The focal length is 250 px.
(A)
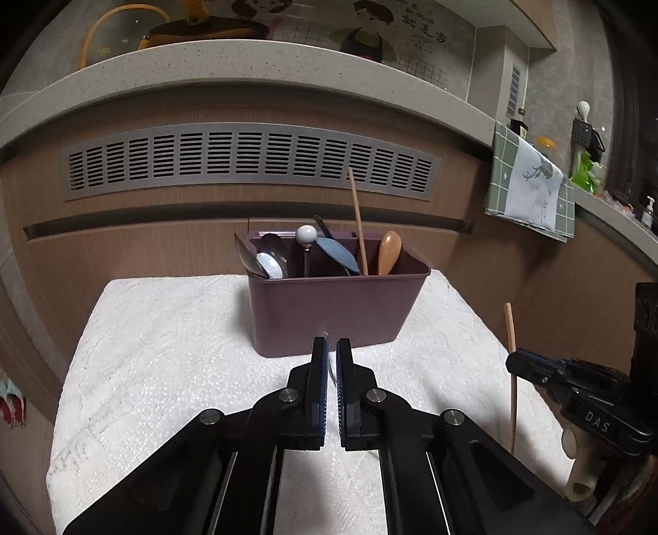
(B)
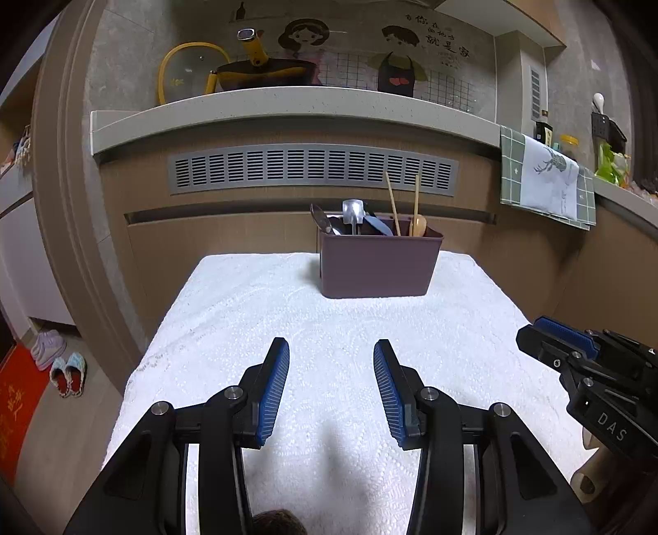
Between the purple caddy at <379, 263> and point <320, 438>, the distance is 24 cm.
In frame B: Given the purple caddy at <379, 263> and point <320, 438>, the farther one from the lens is the purple caddy at <379, 263>.
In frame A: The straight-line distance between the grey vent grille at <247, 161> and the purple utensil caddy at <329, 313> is 21 cm.
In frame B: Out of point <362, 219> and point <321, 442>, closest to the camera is point <321, 442>.
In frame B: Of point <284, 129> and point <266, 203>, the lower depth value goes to point <284, 129>.
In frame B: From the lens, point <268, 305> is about 36 cm away.
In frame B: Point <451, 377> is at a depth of 26 cm.
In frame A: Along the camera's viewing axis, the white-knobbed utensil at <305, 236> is 25 cm out.
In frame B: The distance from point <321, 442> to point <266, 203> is 41 cm.
